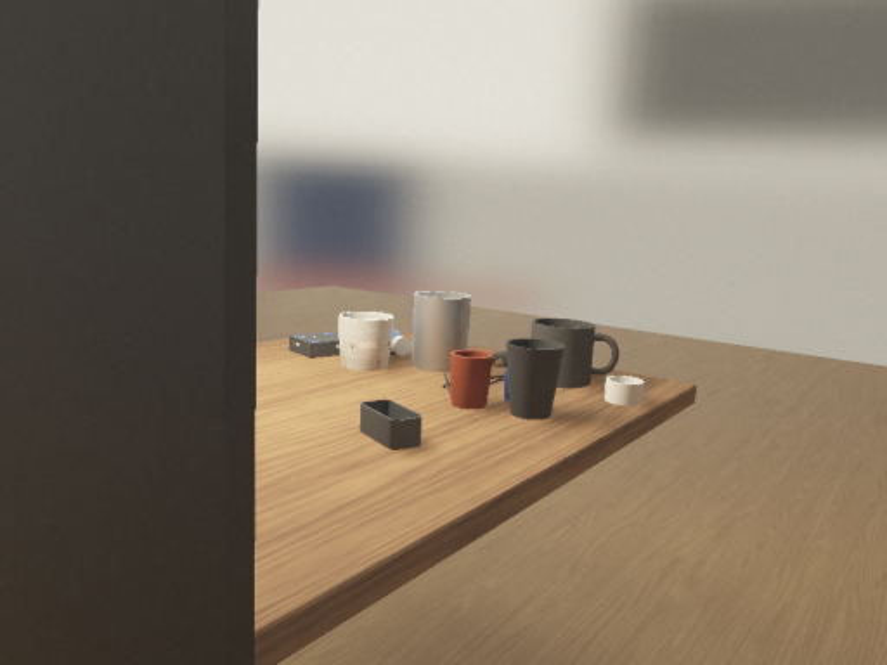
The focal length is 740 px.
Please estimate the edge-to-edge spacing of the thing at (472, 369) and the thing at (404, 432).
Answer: 11.6 cm
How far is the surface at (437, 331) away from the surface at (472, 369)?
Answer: 19.9 cm
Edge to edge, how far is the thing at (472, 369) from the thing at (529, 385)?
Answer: 2.1 cm
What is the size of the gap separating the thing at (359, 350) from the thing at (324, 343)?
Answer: 1.4 cm
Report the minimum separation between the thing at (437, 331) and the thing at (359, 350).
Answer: 3.1 cm
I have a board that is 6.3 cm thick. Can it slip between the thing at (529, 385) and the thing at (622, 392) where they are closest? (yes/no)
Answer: yes
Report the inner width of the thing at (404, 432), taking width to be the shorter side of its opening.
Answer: 3.4 cm
